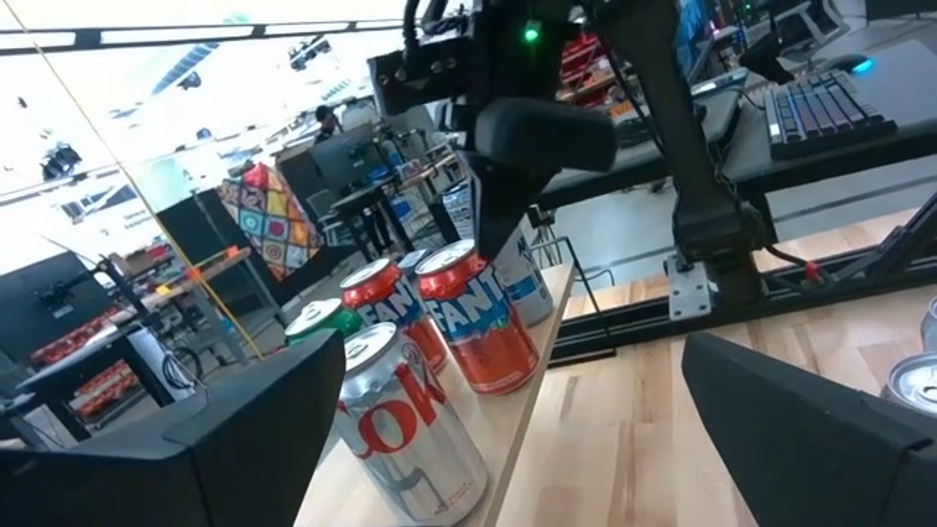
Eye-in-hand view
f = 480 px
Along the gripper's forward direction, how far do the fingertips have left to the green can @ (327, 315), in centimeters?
25.1
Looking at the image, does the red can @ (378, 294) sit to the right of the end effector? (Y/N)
N.
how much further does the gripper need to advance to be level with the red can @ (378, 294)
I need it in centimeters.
31.3
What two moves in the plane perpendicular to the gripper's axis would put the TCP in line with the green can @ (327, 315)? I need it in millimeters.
129 left, then 112 down
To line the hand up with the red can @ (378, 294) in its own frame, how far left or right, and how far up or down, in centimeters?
10.0 left, then 12.1 down
